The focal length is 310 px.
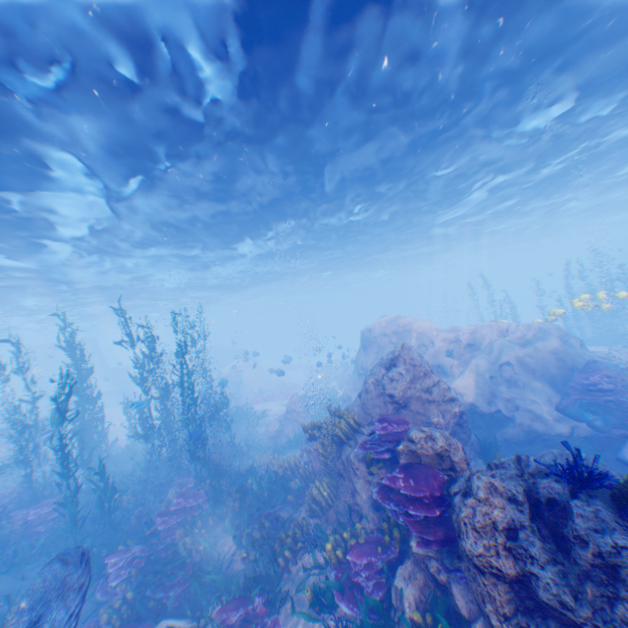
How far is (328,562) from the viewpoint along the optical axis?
7.04 metres

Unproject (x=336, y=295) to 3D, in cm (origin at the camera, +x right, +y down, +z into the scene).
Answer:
(512, -421, 7288)

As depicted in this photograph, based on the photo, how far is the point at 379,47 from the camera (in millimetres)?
8328

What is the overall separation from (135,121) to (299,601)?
12.9m

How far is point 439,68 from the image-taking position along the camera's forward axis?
9.46m

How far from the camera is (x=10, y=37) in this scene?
251 inches

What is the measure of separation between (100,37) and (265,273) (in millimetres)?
26717

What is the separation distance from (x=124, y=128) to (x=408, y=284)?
76437 millimetres

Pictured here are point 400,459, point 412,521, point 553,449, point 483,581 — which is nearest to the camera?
point 483,581

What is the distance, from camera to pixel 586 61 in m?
10.4

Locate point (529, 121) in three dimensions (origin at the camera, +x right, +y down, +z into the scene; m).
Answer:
(9.24, -8.28, 13.48)

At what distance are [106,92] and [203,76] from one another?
2513 millimetres

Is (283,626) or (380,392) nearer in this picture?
(283,626)

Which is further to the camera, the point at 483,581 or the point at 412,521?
the point at 412,521

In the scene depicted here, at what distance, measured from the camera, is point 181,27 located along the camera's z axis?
684 centimetres

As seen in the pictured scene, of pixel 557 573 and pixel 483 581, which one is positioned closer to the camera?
pixel 557 573

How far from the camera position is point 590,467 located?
12.8 feet

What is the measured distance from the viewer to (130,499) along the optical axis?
495 inches

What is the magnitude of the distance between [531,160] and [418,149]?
849cm

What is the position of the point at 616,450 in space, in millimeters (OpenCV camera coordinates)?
(9513, 4301, 9867)

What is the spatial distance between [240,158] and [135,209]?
5.94 m

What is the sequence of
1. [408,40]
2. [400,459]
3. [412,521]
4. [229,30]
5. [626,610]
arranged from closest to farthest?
[626,610] → [412,521] → [400,459] → [229,30] → [408,40]

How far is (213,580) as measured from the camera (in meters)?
7.42
